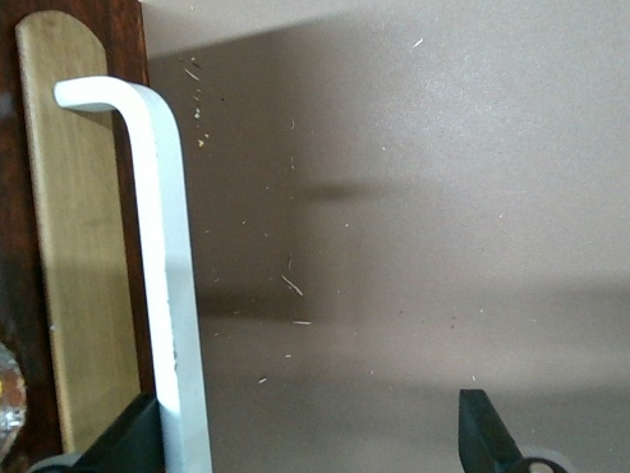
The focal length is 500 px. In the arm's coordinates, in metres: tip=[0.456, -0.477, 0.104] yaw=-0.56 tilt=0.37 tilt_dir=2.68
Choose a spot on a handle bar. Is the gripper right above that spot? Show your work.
Handle bar: pixel (175, 318)
Going straight down, the gripper lands at: (402, 309)
Error right in the image ≈ -0.029 m
Error up in the image ≈ 0.039 m
Image right, in the arm's axes = (cos(yaw), sin(yaw)) = (cos(-0.56), sin(-0.56)) = (0.847, -0.531)
Image up, in the arm's axes = (-sin(yaw), cos(yaw)) = (0.531, 0.847)
Move = error right · image right + error up · image up = -0.029 · (0.847, -0.531) + 0.039 · (0.531, 0.847) = (-0.004, 0.048) m
New position = tip + move = (0.456, -0.477) + (-0.004, 0.048) = (0.452, -0.429) m
Distance to move = √((-0.004)² + 0.048²) = 0.048 m
Lined up (within 0.02 m)? 0.048 ≥ 0.02, so no
